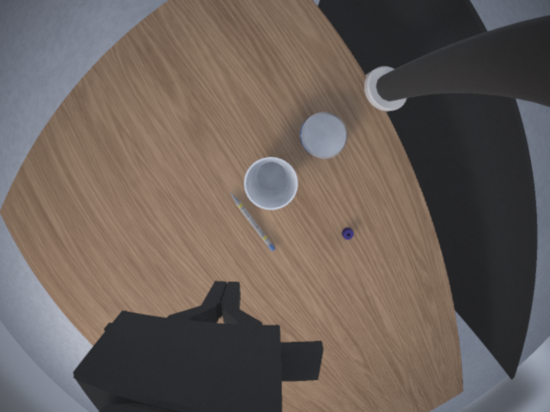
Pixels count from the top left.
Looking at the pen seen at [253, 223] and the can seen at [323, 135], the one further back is the pen.
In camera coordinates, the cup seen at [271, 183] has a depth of 48.2 centimeters.
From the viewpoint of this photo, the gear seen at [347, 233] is 51.5 centimeters away.
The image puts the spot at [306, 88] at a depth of 43.5 centimeters.
